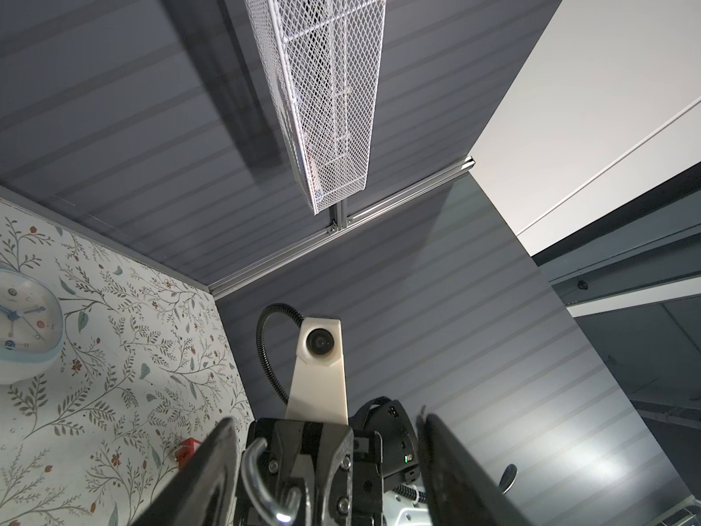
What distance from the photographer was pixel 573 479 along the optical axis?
799 millimetres

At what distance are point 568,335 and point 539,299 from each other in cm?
11.5

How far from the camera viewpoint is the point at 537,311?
2.976 ft

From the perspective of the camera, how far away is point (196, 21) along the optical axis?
1.043 feet

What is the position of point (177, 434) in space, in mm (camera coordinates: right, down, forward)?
(-277, 256, 448)

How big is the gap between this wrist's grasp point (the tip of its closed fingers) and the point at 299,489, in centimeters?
4.8

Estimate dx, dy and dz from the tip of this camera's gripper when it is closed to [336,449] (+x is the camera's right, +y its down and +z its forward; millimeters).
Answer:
(-1, 57, 89)

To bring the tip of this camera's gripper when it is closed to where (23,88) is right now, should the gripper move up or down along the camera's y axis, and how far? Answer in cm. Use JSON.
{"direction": "up", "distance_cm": 22.3}

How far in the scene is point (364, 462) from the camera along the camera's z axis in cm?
21.5

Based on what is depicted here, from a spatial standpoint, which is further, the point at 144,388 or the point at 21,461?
the point at 144,388

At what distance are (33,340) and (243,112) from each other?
367mm

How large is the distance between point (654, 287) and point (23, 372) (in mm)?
3037

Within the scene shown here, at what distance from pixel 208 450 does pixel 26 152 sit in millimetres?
477

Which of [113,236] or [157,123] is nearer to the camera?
[157,123]

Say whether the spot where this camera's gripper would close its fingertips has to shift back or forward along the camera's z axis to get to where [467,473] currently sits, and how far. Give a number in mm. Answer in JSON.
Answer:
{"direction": "back", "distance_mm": 24}

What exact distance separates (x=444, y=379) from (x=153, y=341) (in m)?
0.734

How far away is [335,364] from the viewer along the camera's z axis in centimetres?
23.0

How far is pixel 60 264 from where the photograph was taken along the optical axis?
1.186 feet

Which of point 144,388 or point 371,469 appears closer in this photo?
point 371,469

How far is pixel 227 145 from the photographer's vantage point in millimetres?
480

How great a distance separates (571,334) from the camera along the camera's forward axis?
0.889m

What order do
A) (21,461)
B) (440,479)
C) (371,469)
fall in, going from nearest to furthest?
(440,479)
(371,469)
(21,461)

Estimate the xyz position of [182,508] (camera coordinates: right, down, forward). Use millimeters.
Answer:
(-35, 47, 58)

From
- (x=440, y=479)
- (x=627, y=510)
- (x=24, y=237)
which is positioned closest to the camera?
(x=440, y=479)

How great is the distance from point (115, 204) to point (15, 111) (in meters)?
0.184

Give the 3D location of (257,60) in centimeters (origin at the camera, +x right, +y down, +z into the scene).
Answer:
(-12.7, -25.5, 38.9)

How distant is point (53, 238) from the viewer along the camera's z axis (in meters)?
0.367
